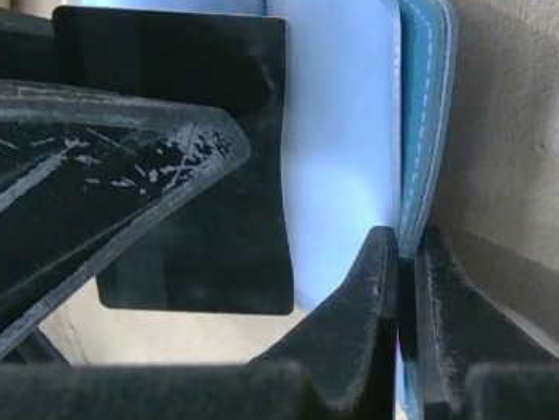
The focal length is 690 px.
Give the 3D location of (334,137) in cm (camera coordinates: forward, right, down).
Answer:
(15.1, 1.2, -1.6)

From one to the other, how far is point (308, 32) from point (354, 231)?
4.5 centimetres

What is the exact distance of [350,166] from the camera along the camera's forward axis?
0.150m

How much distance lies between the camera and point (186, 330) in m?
0.282

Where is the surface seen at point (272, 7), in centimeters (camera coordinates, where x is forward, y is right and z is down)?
(15.7, -0.1, -4.6)

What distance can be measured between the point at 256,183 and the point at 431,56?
0.065m

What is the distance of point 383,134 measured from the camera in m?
0.136

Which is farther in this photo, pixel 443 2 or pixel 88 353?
pixel 88 353

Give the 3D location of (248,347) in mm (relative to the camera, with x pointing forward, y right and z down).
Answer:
(245, -9, 47)

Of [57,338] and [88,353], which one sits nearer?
[88,353]

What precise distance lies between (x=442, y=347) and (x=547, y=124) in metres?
0.055

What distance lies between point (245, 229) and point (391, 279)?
0.070 metres

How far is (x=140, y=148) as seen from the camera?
147 mm

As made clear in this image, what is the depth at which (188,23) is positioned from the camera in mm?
158

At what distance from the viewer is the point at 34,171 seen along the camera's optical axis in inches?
5.65

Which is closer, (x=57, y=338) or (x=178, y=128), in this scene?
(x=178, y=128)

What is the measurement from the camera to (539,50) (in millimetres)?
113

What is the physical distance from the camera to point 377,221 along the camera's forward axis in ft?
0.483

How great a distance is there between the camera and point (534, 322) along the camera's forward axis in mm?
134

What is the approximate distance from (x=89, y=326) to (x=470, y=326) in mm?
322

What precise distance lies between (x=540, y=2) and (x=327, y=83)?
0.051 m

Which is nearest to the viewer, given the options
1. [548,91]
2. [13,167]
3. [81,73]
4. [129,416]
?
[129,416]

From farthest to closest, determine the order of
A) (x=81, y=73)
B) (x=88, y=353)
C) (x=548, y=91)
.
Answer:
(x=88, y=353)
(x=81, y=73)
(x=548, y=91)
